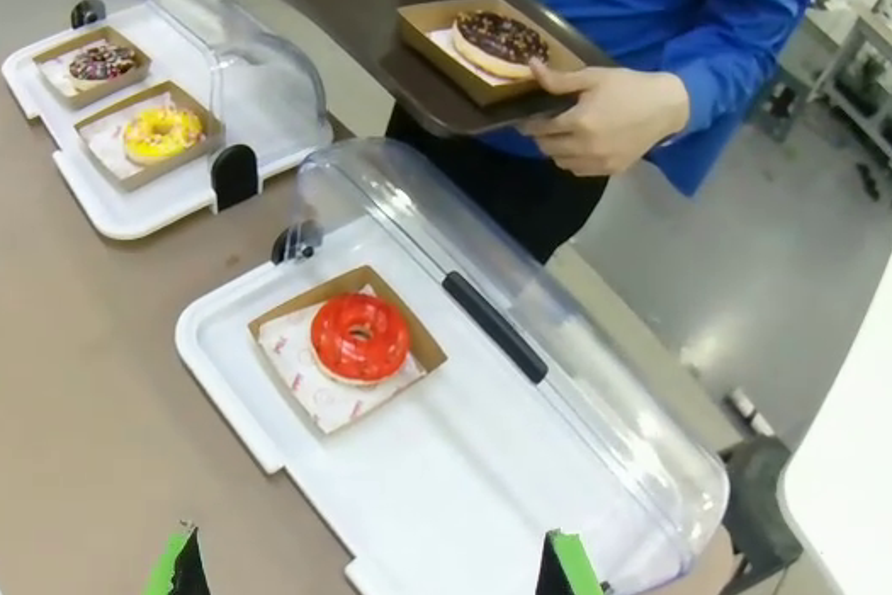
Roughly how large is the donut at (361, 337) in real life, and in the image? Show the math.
Physical size ≈ 9.1 cm
Opposite edges: (311, 339), (410, 339)
Apparent size = 410 - 311 = 99 px
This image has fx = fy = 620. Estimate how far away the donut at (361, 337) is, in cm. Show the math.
Depth = focal length · physical size / apparent size = 620 · 9.1 / 99 = 57.0 cm
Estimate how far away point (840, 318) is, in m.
2.134
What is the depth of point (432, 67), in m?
0.466
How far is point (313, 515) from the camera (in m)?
0.515
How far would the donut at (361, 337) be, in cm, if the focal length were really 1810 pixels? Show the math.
Depth = focal length · physical size / apparent size = 1810 · 9.1 / 99 = 166.4 cm
